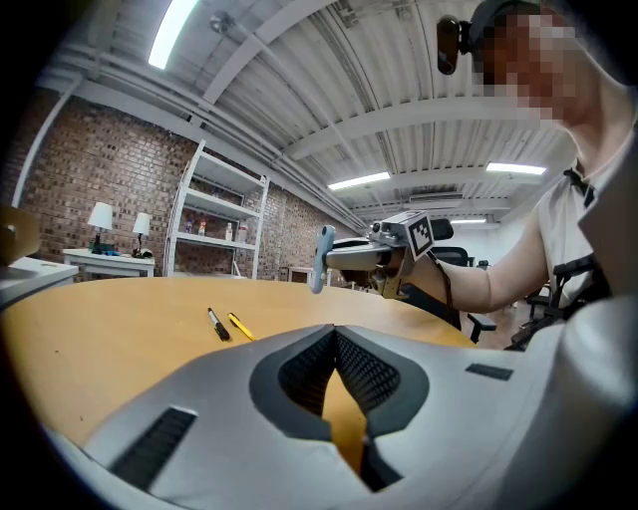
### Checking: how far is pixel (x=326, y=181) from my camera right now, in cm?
333.6

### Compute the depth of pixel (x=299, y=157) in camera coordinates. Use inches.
90.9

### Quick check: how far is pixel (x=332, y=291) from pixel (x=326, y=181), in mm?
3215

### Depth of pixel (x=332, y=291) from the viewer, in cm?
65.8

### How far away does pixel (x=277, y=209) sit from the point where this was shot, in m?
2.697

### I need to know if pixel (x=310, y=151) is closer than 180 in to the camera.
Yes

